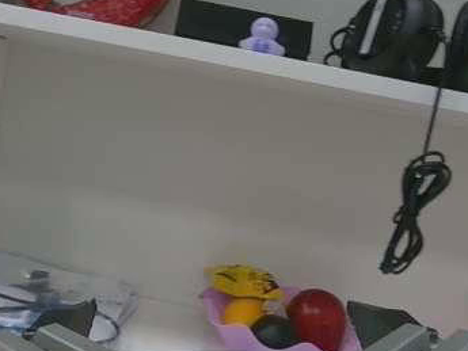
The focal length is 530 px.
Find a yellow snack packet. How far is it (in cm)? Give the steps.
Position in the image: (240, 281)
Opposite edges: (211, 279), (276, 283)
Apparent size = √((276 - 211)² + (283 - 279)²) = 65 px
Real size ≈ 8.5 cm
Distance from the camera = focal length · real size / apparent size = 530 · 8.5 / 65 = 69.3 cm
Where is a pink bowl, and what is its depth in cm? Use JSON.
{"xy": [238, 335], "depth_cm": 59.8}
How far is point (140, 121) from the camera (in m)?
0.752
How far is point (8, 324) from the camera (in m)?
0.552
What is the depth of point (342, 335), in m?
0.671
